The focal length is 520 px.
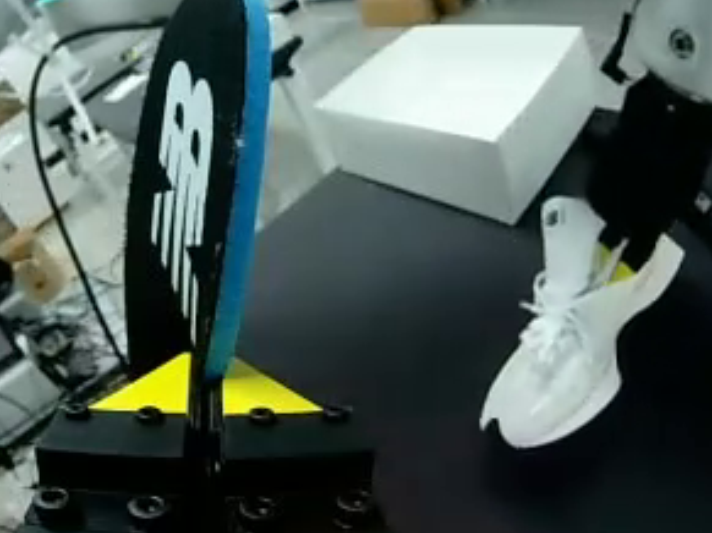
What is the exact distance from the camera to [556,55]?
0.672 m

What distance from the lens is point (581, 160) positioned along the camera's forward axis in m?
0.724

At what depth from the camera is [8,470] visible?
5.306 ft

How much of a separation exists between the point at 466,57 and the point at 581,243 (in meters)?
0.485

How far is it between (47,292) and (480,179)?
260.7 centimetres

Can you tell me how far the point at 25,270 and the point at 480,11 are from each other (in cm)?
332.6

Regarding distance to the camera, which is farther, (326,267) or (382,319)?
(326,267)

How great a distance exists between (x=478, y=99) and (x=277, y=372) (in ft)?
1.470

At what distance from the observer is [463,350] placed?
1.917 ft

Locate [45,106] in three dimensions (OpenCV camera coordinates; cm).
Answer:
(-194.2, -98.9, 273.2)

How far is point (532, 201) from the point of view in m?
0.709

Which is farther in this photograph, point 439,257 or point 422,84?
point 422,84

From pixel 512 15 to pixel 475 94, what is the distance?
2793 millimetres

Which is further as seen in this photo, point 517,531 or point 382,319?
point 382,319

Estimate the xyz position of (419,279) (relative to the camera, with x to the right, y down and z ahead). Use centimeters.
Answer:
(8.5, 1.9, 68.8)

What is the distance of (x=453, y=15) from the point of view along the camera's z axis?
10.978 ft

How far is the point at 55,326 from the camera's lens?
2066 mm

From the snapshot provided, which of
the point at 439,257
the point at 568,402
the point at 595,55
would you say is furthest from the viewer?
the point at 595,55

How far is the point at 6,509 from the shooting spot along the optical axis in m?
0.924

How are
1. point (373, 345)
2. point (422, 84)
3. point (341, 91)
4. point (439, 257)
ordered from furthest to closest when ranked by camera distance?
point (341, 91), point (422, 84), point (439, 257), point (373, 345)

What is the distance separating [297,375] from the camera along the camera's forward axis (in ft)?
2.112

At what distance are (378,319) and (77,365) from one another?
65.96 inches

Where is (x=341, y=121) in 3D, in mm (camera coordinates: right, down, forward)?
(-20, -235, 823)
